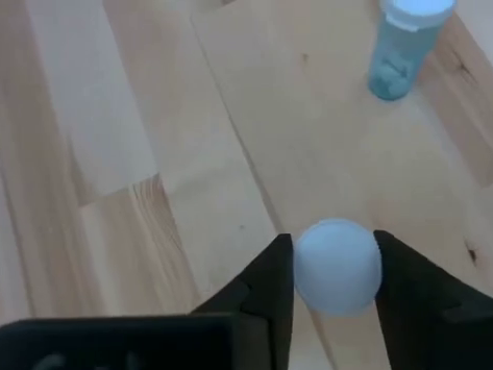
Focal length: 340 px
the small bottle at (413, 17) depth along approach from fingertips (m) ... 0.031
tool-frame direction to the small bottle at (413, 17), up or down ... up
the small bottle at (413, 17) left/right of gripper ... right
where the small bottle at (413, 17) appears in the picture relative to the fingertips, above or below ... above
